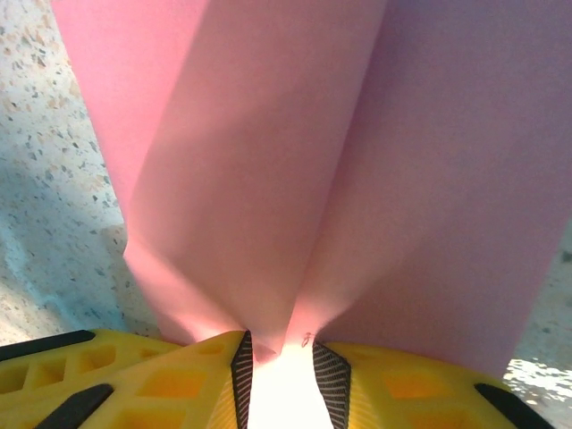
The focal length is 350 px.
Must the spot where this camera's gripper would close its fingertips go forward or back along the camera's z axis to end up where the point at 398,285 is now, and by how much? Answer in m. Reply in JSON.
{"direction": "back", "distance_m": 0.022}

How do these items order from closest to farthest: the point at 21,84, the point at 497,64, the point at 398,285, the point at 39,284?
the point at 497,64, the point at 398,285, the point at 21,84, the point at 39,284

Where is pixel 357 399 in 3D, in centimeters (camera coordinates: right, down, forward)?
(1.3, 3.4, 6.5)

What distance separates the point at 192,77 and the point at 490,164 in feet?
0.182

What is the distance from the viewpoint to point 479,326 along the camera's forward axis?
67 mm

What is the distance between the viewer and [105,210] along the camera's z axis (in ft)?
0.330

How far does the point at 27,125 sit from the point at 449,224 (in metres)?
0.112

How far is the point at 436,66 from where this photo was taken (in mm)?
50

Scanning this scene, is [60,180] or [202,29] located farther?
[60,180]

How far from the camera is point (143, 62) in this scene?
2.81 inches

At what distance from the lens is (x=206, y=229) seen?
8.6 cm

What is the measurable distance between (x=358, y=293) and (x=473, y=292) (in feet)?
0.073

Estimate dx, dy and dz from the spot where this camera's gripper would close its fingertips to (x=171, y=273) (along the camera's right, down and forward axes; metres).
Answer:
(-0.034, -0.019, 0.006)

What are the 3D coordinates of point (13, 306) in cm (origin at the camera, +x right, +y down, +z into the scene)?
(-13.4, 4.3, 16.9)

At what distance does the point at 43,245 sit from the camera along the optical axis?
0.127m

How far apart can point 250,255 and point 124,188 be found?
3.9cm

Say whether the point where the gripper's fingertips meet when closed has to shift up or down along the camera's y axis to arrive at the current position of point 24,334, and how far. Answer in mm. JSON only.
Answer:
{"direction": "down", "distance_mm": 27}

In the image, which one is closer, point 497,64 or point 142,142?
point 497,64

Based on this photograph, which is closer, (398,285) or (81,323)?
(398,285)

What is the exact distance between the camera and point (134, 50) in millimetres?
71

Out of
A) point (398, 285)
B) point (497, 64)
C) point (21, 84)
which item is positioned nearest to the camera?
point (497, 64)

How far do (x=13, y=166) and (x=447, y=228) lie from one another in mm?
127

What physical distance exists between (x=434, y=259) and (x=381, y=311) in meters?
0.018

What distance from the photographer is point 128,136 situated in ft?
0.272

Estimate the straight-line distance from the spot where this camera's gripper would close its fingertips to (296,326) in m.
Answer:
0.008

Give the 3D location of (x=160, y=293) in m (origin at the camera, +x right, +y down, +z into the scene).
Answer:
(-0.039, 0.023, 0.106)

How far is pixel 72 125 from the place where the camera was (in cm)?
9.0
